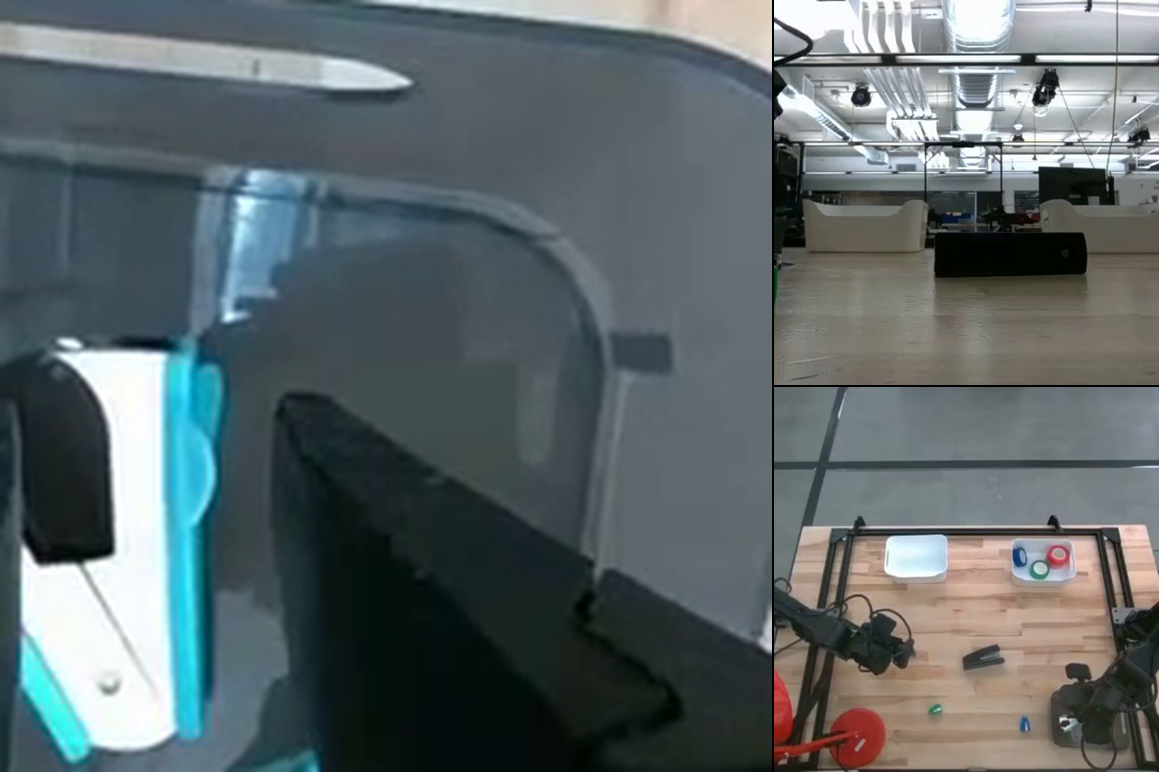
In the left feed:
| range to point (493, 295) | 7.6 inches |
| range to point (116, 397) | 6.7 inches |
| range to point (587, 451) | 7.7 inches |
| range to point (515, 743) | 2.8 inches |
